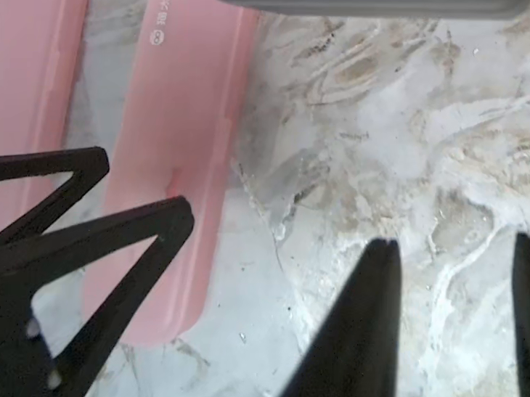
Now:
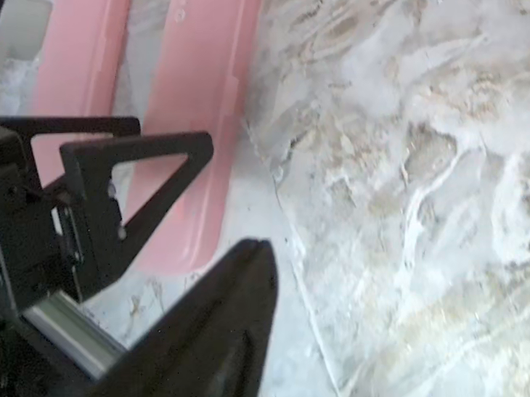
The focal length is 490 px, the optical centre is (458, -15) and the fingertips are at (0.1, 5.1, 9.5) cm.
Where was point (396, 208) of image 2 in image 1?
[422, 283]
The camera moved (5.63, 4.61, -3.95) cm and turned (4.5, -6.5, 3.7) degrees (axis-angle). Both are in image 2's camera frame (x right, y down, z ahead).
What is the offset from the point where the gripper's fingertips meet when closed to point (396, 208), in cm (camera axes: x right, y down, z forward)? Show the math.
In image 1: (422, 283)
Lens distortion: small
Without the rotation = (422, 283) rotated by (-4.5, 6.5, -3.7) degrees = (499, 339)
Parallax in y = 339 - 208 = 131 px
Pixels from centre = 339 - (-15) = 354 px
Depth = (focal length * move down - pixels from centre * move ahead) / parallax = (490 * 4.61 - 354 * (-3.95)) / 131 = (2258.9 - (-1398.3)) / 131 = 3657.2 / 131 = 27.9 cm
Right of the camera: about -3.5 cm
Down from the camera: about 11.8 cm
Offset = (right, down, depth) - fingertips = (-3.5, 11.8, 27.9) - (0.1, 5.1, 9.5) = (-3.6, 6.7, 18.4) cm
Between the fingers? no
